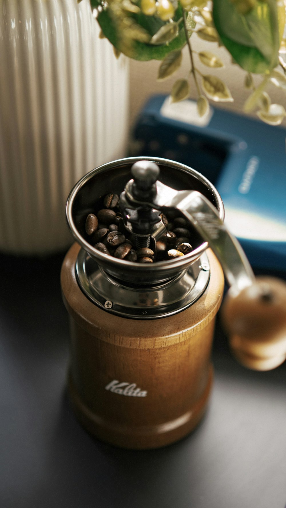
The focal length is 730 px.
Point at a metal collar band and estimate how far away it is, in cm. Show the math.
Location: (141, 295)
Edges: (80, 287), (202, 293)
Apparent size = √((202 - 80)² + (293 - 287)²) = 122 px
Actual size ≈ 7.4 cm
Depth = focal length × actual size / apparent size = 730 × 7.4 / 122 = 44.3 cm
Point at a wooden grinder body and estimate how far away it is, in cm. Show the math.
Location: (140, 366)
Edges: (76, 244), (156, 446)
Apparent size = √((156 - 76)² + (446 - 244)²) = 217 px
Actual size ≈ 13.6 cm
Depth = focal length × actual size / apparent size = 730 × 13.6 / 217 = 45.8 cm
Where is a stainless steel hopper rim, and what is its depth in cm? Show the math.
Location: (129, 266)
Edges: (70, 229), (223, 219)
Apparent size = √((223 - 70)² + (229 - 219)²) = 153 px
Actual size ≈ 8.3 cm
Depth = focal length × actual size / apparent size = 730 × 8.3 / 153 = 39.6 cm
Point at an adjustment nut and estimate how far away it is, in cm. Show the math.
Location: (145, 174)
Edges: (144, 190), (145, 160)
Apparent size = √((145 - 144)² + (190 - 160)²) = 30 px
Actual size ≈ 1.6 cm
Depth = focal length × actual size / apparent size = 730 × 1.6 / 30 = 38.9 cm
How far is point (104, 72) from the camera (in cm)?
51.2
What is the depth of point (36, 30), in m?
0.468
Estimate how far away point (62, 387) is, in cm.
53.5
